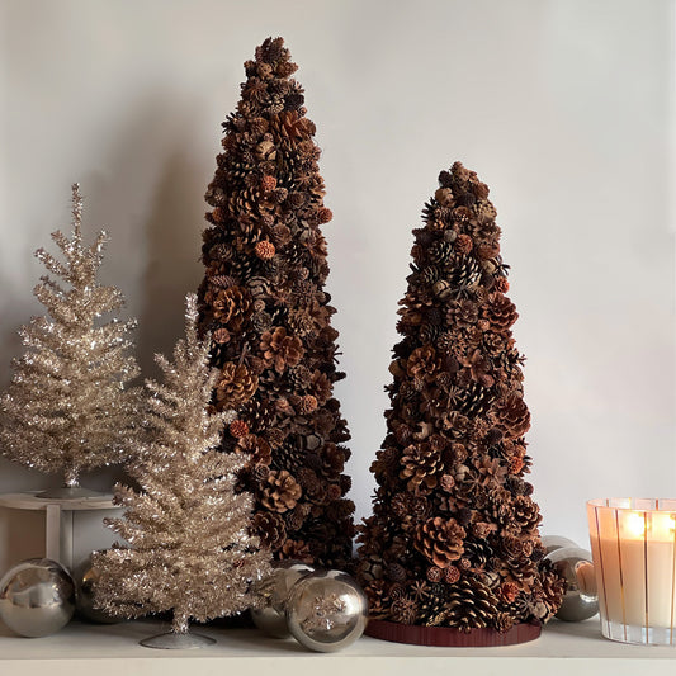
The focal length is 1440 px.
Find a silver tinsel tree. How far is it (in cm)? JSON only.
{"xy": [183, 506], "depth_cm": 117.3}
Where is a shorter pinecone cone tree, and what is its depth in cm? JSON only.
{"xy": [457, 440], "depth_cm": 119.8}
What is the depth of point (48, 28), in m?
1.40
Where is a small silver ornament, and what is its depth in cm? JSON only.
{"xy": [326, 610], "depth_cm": 113.0}
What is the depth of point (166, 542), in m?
1.16
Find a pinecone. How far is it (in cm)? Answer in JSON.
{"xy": [469, 605], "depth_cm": 116.8}
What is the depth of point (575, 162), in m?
1.44
